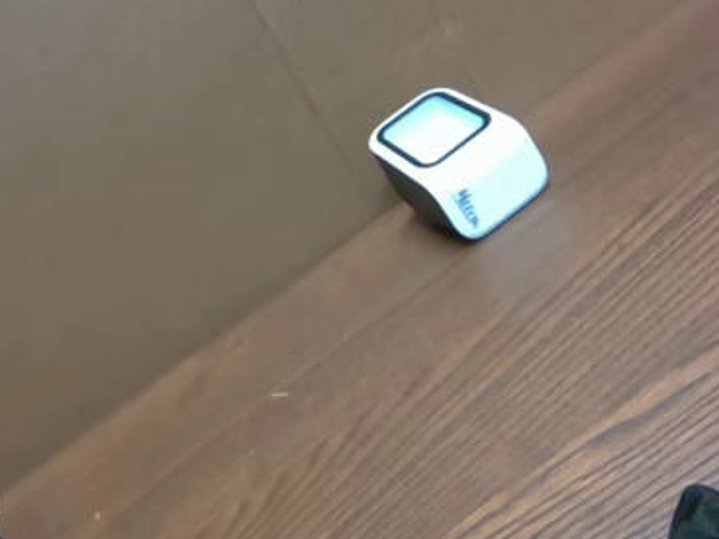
The distance between the camera and the spot at pixel 482,122 comes out to 510 mm.
Of the spot at pixel 375,151 and the spot at pixel 582,332, the one sitting further away is the spot at pixel 375,151.
The spot at pixel 567,498 sits 281 mm from the camera.
The z-distance from the camera to the spot at pixel 116,155 is 575 mm.
